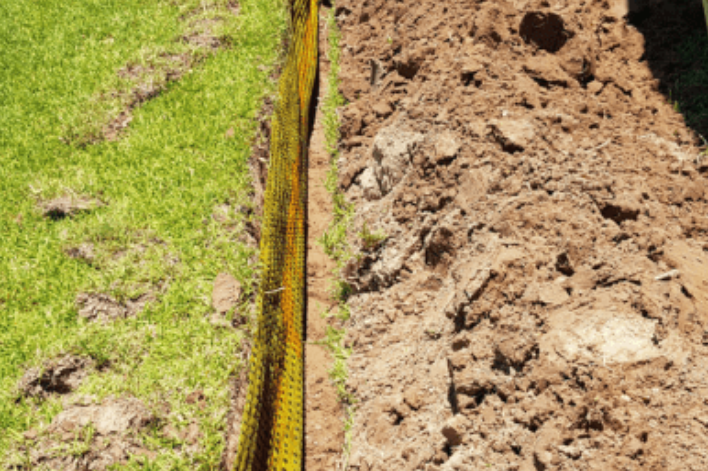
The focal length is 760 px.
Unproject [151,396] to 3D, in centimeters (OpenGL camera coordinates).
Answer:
(-95, -76, -358)

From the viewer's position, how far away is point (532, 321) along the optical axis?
3.15 m

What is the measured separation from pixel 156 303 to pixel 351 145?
194 centimetres

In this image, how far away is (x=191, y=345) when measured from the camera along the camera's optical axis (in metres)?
3.85

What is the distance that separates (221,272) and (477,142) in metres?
1.62

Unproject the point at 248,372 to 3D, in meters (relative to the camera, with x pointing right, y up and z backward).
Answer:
(-0.51, -0.66, -3.66)

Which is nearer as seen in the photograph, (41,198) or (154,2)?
(41,198)

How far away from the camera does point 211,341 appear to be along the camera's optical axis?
387 centimetres

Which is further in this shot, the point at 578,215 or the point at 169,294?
the point at 169,294

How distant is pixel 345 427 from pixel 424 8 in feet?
10.9

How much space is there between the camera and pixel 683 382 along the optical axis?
2686 millimetres

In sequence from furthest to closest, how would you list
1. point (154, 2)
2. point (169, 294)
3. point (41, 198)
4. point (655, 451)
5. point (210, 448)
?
point (154, 2), point (41, 198), point (169, 294), point (210, 448), point (655, 451)

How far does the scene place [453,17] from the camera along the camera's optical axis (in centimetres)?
527

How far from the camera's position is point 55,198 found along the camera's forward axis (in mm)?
4906

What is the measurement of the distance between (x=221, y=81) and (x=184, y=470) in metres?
3.49

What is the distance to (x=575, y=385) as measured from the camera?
2836 mm

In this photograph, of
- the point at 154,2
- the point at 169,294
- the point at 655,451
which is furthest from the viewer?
the point at 154,2

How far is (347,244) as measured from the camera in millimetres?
4710

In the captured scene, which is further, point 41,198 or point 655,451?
point 41,198

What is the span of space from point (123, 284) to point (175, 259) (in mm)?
325

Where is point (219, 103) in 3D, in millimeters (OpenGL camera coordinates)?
(-1016, 994, -5696)

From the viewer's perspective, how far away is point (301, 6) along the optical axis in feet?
21.8

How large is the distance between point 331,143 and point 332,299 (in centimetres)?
155
